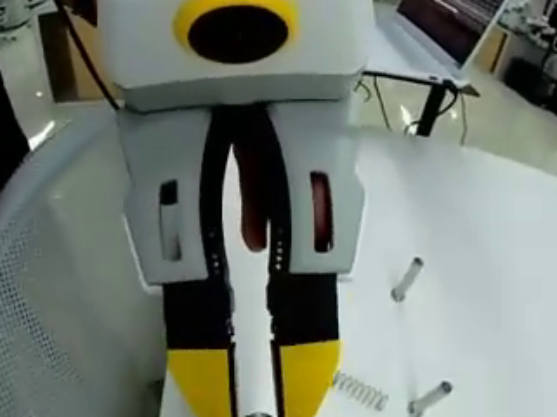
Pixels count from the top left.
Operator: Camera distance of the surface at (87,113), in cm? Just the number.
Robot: 28.2
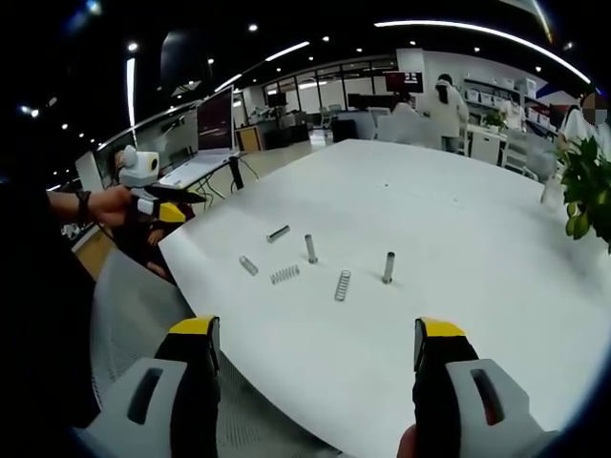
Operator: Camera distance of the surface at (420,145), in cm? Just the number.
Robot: 110.3
